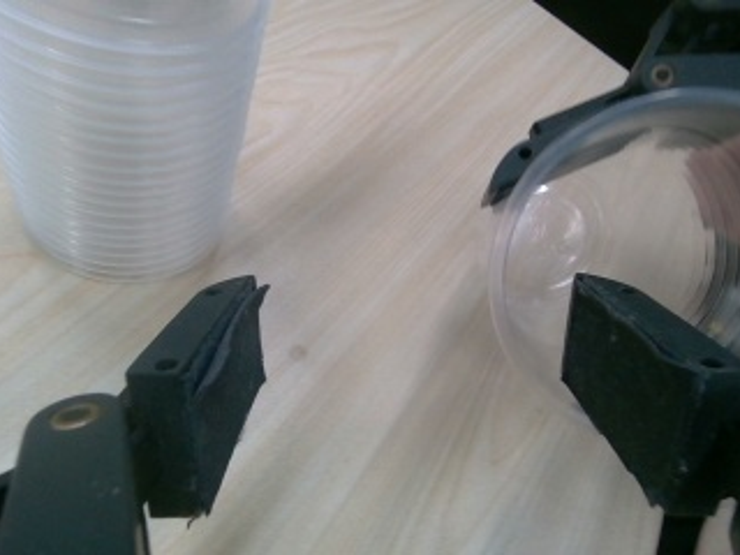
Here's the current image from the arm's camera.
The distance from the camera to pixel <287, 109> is 244 millimetres.
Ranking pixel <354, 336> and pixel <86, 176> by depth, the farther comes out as pixel <354, 336>.
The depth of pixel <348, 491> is 160 millimetres.
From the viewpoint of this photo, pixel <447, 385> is 194 millimetres away.
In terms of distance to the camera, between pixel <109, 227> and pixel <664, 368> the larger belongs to pixel <109, 227>.
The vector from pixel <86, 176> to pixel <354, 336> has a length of 104 millimetres.
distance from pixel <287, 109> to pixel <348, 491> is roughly 176 millimetres
